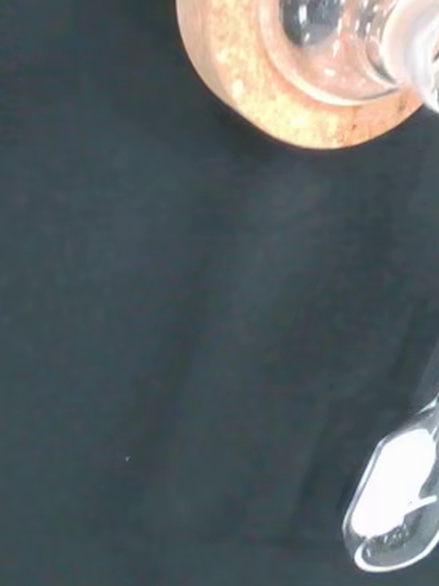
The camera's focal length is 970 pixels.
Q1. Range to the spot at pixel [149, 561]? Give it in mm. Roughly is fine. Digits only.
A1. 357

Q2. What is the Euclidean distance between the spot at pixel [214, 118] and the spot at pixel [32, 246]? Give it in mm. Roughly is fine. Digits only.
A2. 66

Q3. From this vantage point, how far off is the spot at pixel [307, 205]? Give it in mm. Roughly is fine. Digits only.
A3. 316

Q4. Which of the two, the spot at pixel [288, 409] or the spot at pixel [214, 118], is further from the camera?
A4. spot at pixel [288, 409]

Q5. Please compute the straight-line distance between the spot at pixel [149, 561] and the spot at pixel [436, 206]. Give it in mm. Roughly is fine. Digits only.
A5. 163

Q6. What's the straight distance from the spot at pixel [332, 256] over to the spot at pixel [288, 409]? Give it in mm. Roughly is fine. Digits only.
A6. 60

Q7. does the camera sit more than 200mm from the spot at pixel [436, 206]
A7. Yes.

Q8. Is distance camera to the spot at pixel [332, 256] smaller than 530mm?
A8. Yes.

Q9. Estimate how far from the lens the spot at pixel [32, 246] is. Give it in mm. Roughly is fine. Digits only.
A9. 291

